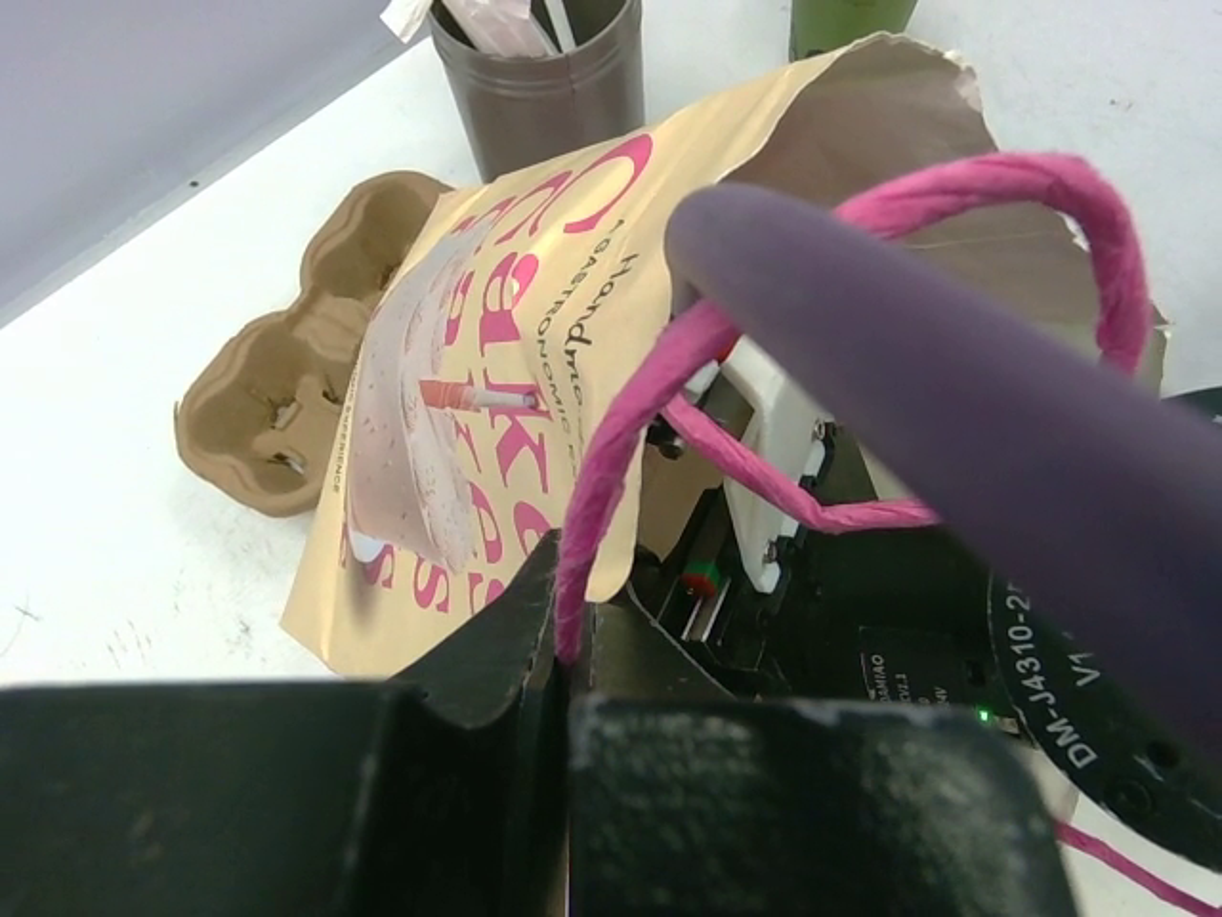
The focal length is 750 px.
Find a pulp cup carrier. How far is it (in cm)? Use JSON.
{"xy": [289, 383], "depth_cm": 44.2}
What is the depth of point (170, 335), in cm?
48.6
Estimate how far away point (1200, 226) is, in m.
0.452
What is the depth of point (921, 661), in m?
0.171
